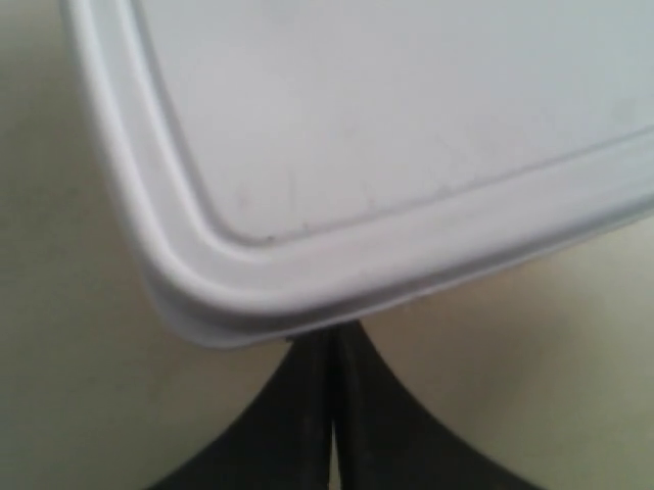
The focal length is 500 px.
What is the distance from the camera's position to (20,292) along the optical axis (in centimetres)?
14.8

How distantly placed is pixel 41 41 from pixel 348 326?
15.0 cm

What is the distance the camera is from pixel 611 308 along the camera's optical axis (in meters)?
0.161

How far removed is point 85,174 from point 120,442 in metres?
0.082

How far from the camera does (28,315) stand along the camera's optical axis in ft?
0.480

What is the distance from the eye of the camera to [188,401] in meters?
0.142

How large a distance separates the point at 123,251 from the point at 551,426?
13.7 cm

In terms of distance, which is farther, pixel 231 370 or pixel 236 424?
pixel 231 370

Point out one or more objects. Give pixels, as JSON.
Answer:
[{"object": "container", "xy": [388, 133]}]

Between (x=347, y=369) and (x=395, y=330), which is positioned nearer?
(x=347, y=369)

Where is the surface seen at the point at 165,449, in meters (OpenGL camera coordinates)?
(-0.043, -0.062, -0.137)

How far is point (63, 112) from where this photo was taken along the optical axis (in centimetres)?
16.9

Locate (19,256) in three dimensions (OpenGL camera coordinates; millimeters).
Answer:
(-91, -10, -152)

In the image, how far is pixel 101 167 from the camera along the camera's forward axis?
0.535ft

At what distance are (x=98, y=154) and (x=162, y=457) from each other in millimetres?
95

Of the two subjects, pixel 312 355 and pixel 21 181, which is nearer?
pixel 312 355

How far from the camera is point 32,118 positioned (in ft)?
0.548

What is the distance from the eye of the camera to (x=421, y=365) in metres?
0.150
